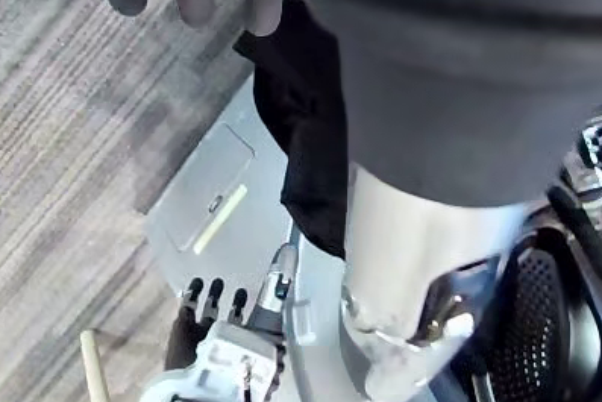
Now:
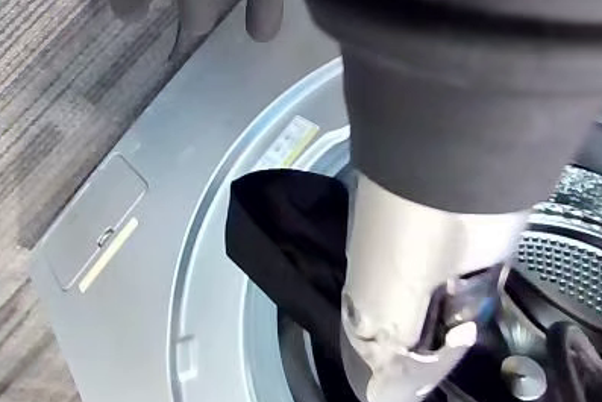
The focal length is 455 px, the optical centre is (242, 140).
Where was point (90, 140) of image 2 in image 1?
[195, 111]
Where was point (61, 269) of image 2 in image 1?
[176, 232]
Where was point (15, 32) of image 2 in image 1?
hidden
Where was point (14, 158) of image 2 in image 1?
[130, 128]
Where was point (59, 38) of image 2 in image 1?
[167, 11]
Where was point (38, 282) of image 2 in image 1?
[154, 244]
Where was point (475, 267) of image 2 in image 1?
on the gripper
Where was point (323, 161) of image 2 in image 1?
hidden
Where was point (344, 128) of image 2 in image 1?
hidden
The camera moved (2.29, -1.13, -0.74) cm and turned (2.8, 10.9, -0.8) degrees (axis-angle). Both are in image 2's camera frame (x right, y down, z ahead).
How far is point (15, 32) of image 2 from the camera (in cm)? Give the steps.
In image 1: hidden, so can't triangulate
Estimated depth ≈ 46.7 cm
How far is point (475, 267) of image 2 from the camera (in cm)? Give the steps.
In image 1: it moves with the camera, so can't triangulate
Estimated depth ≈ 8.3 cm
